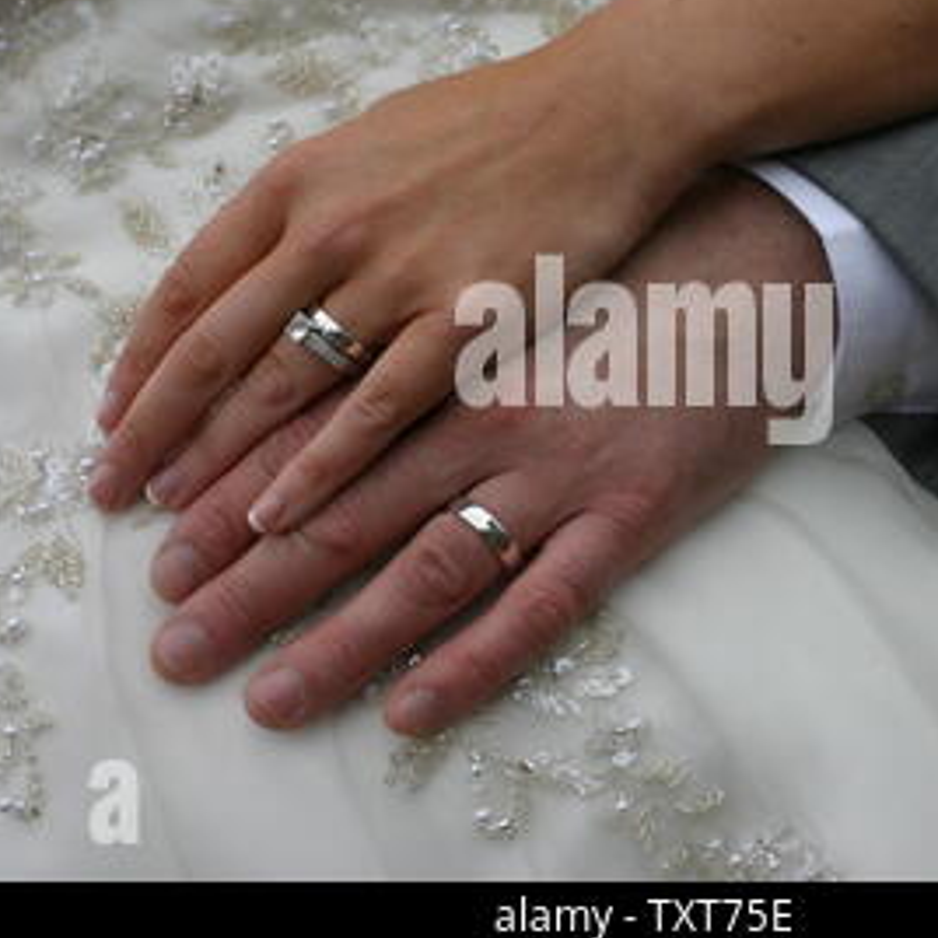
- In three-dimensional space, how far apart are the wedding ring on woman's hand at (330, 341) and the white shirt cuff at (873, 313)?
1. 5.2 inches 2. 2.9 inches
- 1
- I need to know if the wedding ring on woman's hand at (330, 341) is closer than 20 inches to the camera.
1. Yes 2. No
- 2
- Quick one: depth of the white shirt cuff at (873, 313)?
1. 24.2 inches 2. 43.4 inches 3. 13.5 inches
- 1
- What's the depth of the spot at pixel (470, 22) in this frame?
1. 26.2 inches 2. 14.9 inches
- 1
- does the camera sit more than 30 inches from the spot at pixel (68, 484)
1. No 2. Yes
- 1
